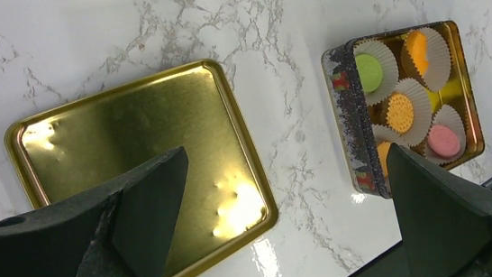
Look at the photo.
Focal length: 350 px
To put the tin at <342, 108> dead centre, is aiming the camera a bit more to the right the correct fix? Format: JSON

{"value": "yes"}

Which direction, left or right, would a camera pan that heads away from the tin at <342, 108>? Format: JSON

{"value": "left"}

